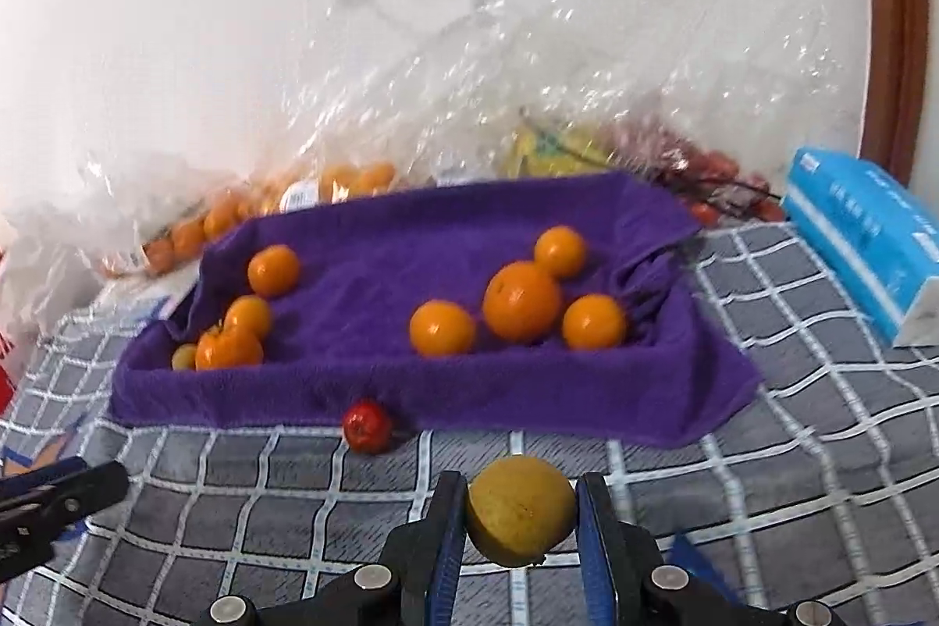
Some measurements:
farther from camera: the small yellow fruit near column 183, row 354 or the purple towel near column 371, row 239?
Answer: The purple towel
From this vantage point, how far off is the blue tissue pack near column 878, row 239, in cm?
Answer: Approximately 22.0 cm
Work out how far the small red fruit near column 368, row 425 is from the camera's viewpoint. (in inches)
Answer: Approximately 8.2 in
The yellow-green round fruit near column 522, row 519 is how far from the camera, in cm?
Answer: Approximately 10.4 cm
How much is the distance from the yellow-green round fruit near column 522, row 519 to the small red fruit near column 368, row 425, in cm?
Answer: Approximately 12.4 cm
